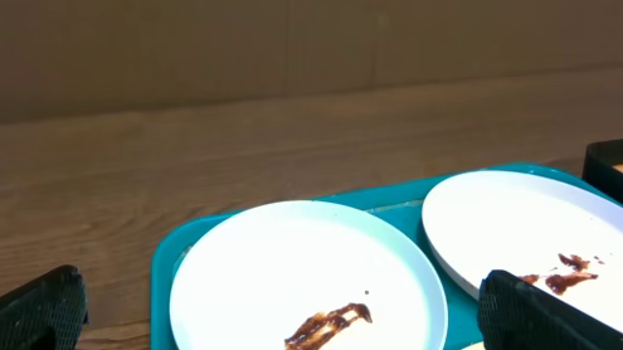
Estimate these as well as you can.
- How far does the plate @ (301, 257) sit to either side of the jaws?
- It comes to 0.015 m right.
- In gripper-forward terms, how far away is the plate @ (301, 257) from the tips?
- Around 0.189 m to go.
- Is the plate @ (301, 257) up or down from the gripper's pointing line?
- You'd move down.
